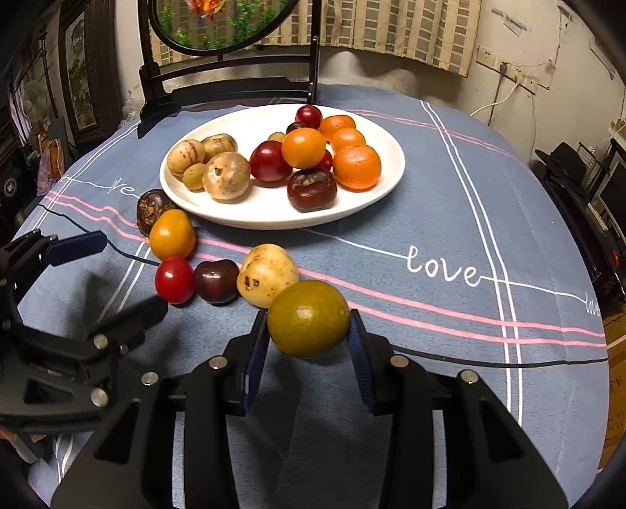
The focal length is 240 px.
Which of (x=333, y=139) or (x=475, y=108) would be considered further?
(x=475, y=108)

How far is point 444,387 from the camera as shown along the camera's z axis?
0.066 metres

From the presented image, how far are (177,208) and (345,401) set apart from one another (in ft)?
0.634

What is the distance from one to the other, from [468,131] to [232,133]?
402 millimetres

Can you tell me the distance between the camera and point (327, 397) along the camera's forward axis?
11.6 cm

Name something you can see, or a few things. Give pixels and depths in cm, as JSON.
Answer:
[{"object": "blue tablecloth", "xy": [450, 219], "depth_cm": 19.6}, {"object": "greenish-yellow fruit", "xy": [308, 318], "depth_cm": 9.8}]

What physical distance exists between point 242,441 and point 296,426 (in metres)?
0.032

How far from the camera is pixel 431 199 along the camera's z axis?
21.4cm

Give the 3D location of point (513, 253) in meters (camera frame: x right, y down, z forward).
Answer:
(0.196, -0.002, 0.170)

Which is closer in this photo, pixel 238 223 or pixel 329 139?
pixel 238 223

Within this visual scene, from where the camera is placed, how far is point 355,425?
10.6 centimetres

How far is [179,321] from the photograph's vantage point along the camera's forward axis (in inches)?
5.61

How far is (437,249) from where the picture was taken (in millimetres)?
177

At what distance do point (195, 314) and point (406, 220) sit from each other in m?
0.183

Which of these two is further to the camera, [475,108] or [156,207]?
[475,108]

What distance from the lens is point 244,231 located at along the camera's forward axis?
190 mm

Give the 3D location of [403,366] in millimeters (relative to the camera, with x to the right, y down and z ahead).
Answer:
(32, 38, 72)

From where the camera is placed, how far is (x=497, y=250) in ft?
0.568
